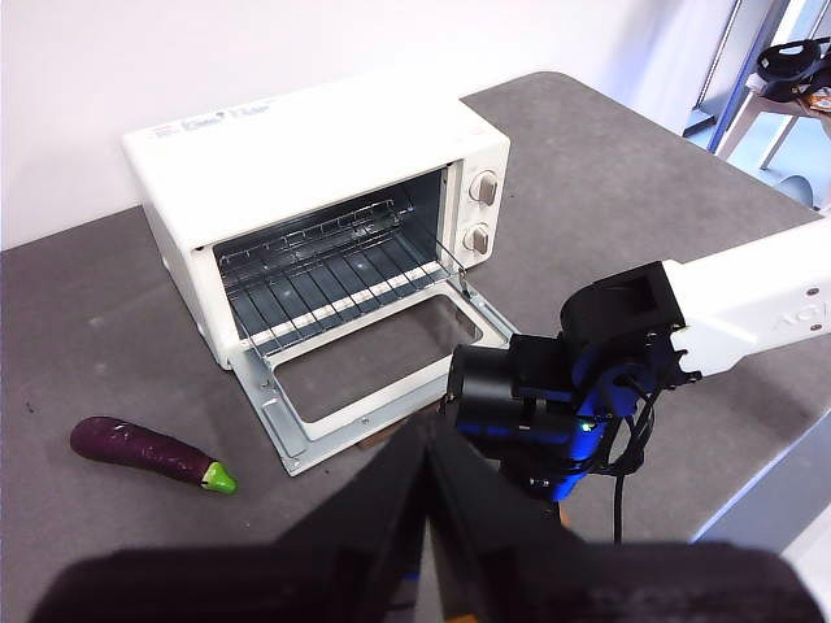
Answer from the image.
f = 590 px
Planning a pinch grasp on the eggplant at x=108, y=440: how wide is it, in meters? 0.034
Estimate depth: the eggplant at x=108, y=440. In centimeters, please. 55.6
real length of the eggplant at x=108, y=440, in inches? 6.0
